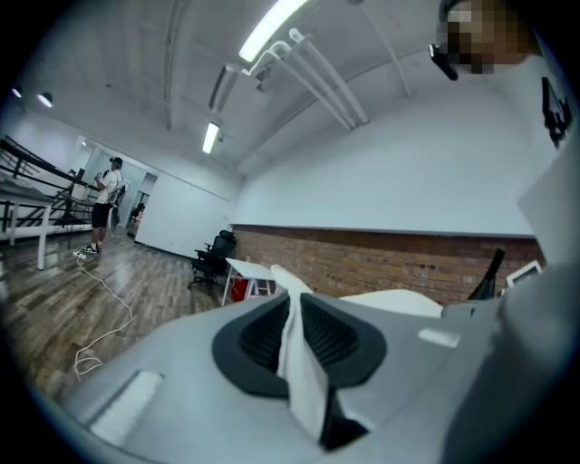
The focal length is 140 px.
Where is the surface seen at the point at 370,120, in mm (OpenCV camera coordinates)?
(973, -1327, 1291)

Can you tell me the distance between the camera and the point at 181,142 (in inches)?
119.82

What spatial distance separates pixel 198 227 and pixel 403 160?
4647 millimetres

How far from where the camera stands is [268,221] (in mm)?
2256

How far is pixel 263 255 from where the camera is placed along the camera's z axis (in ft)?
7.518

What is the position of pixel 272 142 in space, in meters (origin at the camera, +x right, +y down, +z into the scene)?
(-0.408, -1.831, 2.633)

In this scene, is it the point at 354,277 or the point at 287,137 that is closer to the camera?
the point at 354,277

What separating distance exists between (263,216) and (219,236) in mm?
1098

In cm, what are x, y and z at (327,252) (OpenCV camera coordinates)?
(38.0, 25.5, 139.5)

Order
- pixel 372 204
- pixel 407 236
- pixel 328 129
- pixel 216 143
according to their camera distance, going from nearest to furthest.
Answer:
pixel 407 236, pixel 372 204, pixel 328 129, pixel 216 143

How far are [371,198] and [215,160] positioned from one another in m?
4.518

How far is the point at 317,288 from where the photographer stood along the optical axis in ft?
4.374

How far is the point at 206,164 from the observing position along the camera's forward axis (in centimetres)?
360.7

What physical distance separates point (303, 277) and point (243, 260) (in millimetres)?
1745

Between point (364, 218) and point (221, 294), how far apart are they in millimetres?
2612

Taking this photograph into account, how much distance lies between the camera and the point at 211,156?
3646mm

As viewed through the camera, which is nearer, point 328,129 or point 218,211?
point 328,129

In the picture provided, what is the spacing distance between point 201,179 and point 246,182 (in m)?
1.405

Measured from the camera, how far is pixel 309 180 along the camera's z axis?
1.802m

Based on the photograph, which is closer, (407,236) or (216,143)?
(407,236)

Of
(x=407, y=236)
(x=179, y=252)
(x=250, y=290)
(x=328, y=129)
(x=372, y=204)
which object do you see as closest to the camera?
(x=407, y=236)

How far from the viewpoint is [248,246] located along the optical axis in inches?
111.49

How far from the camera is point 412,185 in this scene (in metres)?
0.828
